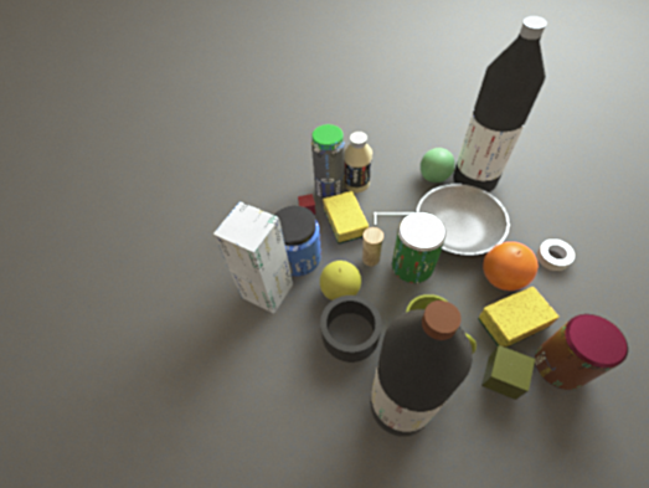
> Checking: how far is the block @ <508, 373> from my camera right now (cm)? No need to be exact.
58
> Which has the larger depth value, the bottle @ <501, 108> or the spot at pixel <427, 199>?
spot at pixel <427, 199>
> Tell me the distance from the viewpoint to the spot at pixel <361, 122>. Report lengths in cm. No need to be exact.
97
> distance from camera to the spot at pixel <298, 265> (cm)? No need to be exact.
70
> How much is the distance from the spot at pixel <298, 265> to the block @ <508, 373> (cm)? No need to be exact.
36
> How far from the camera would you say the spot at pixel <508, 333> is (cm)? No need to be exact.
62
